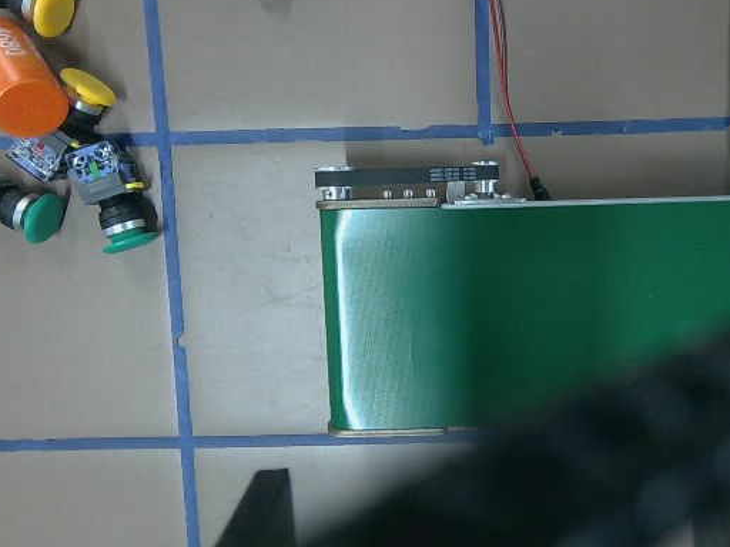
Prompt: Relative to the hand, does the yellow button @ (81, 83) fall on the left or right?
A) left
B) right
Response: A

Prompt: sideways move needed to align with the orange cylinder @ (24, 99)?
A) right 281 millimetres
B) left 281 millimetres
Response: B

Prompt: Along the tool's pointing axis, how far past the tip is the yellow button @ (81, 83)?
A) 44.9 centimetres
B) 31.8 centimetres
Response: B

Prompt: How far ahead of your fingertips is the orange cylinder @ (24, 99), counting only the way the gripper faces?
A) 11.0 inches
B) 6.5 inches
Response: A

